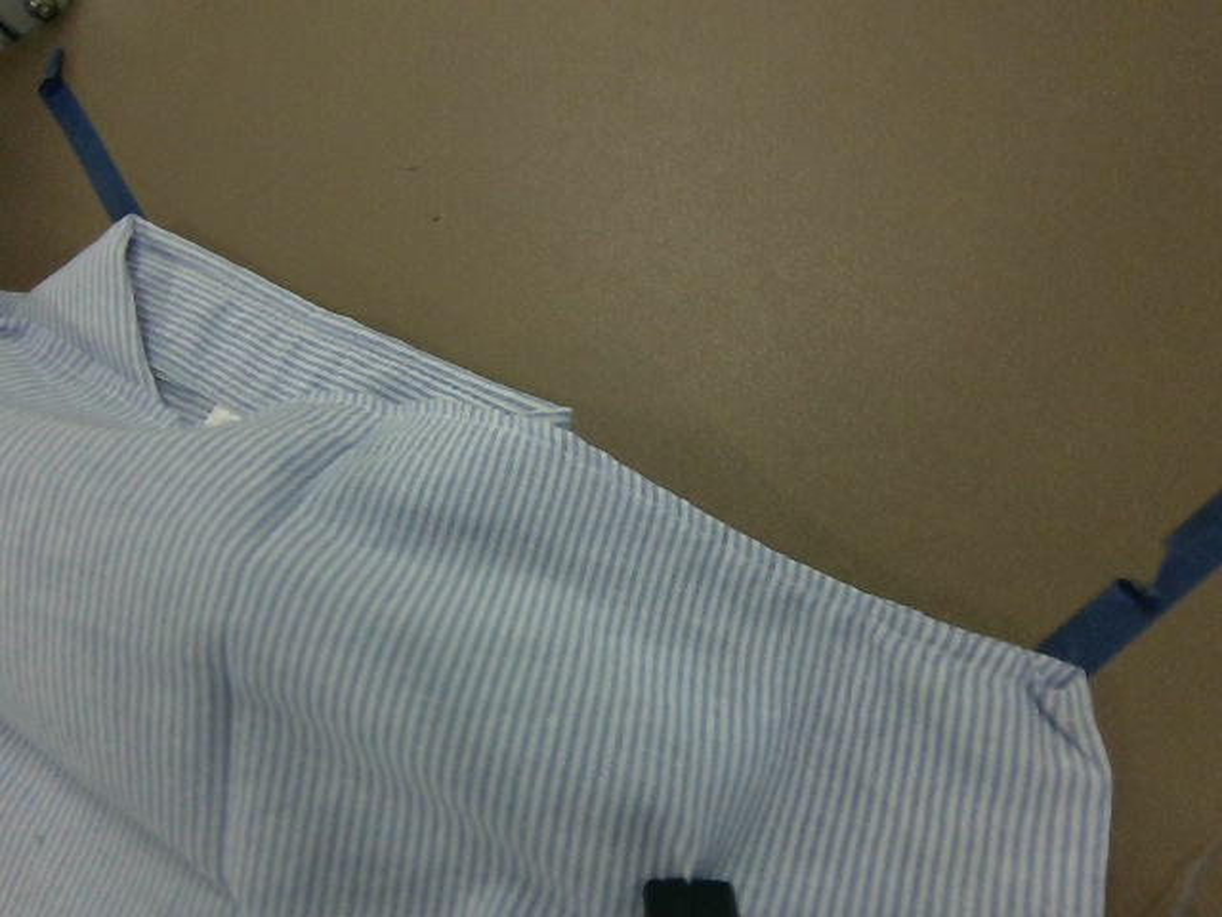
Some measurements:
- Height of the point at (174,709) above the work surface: 2.9 cm
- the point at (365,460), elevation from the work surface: 2.2 cm
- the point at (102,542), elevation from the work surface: 3.7 cm
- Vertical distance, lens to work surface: 18.6 cm
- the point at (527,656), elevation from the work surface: 2.4 cm
